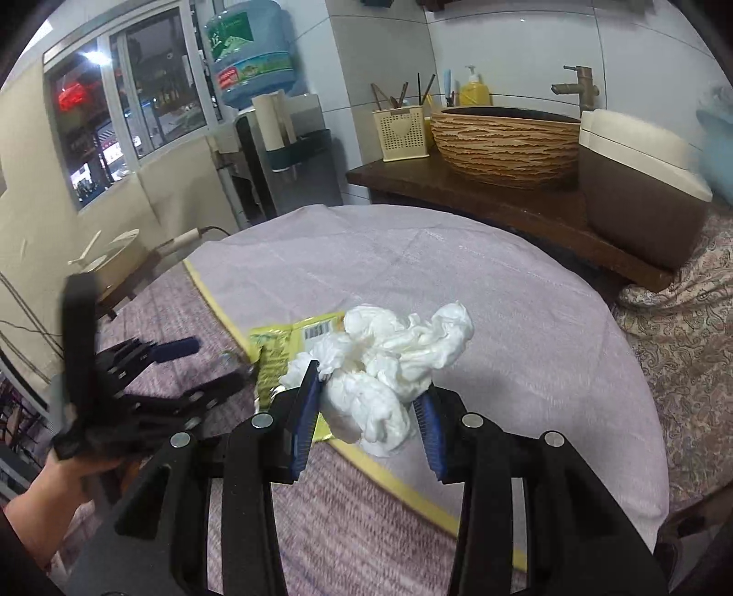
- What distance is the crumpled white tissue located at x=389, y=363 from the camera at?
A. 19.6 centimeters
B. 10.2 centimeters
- B
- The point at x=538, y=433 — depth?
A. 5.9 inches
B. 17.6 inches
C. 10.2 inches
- A
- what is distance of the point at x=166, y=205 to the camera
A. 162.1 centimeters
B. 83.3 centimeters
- B
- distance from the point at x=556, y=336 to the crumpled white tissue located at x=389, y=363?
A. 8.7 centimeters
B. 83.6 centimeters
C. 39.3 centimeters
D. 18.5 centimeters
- D
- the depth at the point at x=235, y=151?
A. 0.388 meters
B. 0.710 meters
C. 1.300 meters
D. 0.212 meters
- B
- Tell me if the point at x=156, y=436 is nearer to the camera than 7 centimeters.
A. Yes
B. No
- B
